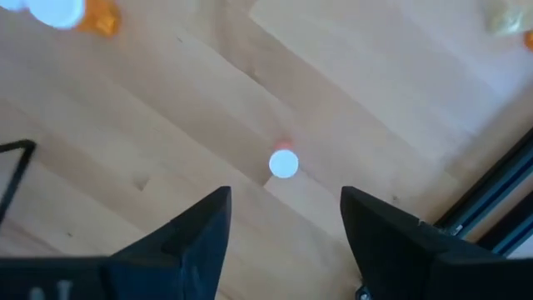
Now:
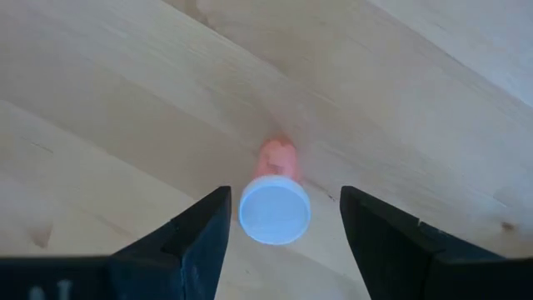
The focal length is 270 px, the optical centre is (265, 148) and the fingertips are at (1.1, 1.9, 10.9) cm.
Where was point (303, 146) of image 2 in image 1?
[297, 144]
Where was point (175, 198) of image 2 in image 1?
[225, 168]
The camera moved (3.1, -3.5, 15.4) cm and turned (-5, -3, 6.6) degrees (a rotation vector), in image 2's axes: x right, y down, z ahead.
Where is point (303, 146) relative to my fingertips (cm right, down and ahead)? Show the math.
In image 1: (297, 144)
Lens distortion: small
Without the rotation = (297, 144) rotated by (5, 3, -6.6) degrees = (310, 116)
Parallax in y = 116 − 146 = -30 px
Pixels from centre = 116 − 148 = -32 px
Depth = (focal length × move down − pixels from centre × move ahead) / parallax = (270 × (-3.5) − (-32) × 15.4) / (-30) = (-945 − (-492.8)) / (-30) = -452.2 / (-30) = 15.1 cm
Right of the camera = (x − centre x) × depth / focal length = (303 − 265) × 15.1 / 270 = 2.1 cm
Down from the camera = (y − centre y) × depth / focal length = (146 − 148) × 15.1 / 270 = -0.1 cm
Offset = (right, down, depth) − fingertips = (2.1, -0.1, 15.1) − (1.1, 1.9, 10.9) = (1.0, -2.0, 4.2) cm
Between the fingers? no
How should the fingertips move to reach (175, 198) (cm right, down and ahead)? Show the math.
In image 1: (225, 168)
Lens distortion: small
Without the rotation = (225, 168) rotated by (5, 3, -6.6) degrees = (241, 148)
Parallax in x = 241 − 175 = 66 px
Pixels from centre = 241 − 265 = -24 px
Depth = (focal length × move right − pixels from centre × move ahead) / parallax = (270 × 3.1 − (-24) × 15.4) / 66 = (837 − (-369.6)) / 66 = 1206.6 / 66 = 18.3 cm
Right of the camera = (x − centre x) × depth / focal length = (175 − 265) × 18.3 / 270 = -6.1 cm
Down from the camera = (y − centre y) × depth / focal length = (198 − 148) × 18.3 / 270 = 3.4 cm
Offset = (right, down, depth) − fingertips = (-6.1, 3.4, 18.3) − (1.1, 1.9, 10.9) = (-7.2, 1.5, 7.4) cm
Between the fingers? no
